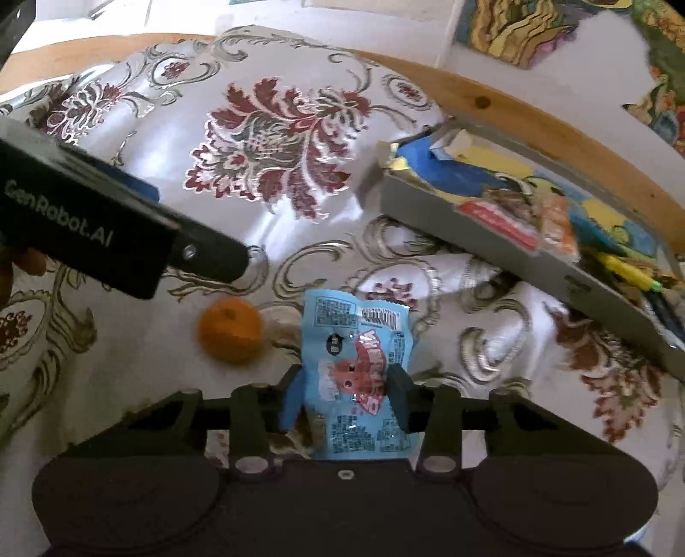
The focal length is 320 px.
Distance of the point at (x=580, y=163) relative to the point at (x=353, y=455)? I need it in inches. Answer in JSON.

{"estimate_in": 17.5}

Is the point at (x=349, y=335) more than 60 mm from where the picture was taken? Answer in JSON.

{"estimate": true}

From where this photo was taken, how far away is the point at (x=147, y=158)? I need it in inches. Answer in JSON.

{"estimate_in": 7.5}

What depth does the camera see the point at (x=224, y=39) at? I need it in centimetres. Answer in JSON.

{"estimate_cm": 26.5}

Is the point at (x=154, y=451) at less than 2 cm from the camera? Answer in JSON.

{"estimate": false}

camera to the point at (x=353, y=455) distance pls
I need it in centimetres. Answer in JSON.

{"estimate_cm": 11.9}

